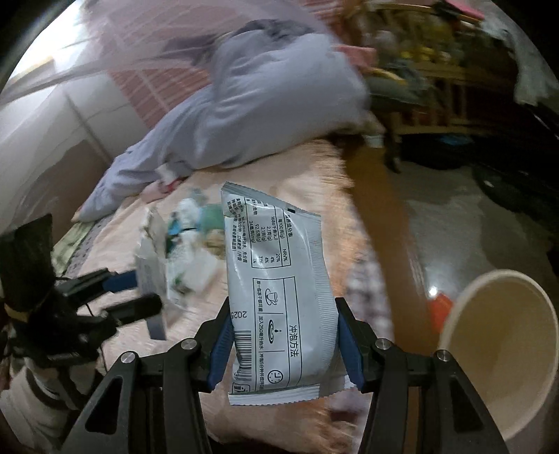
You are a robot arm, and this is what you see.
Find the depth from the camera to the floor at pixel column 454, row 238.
approx. 0.605 metres

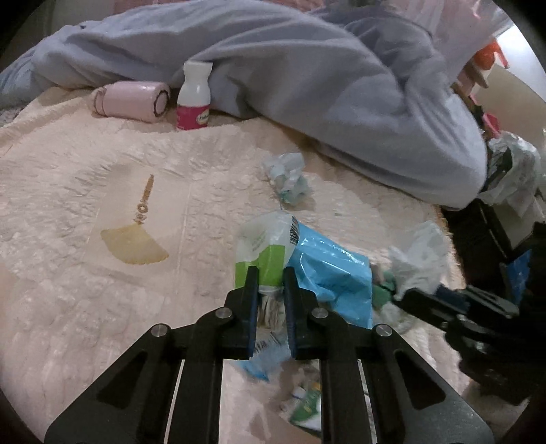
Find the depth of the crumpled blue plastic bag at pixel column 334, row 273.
approx. 0.131 metres

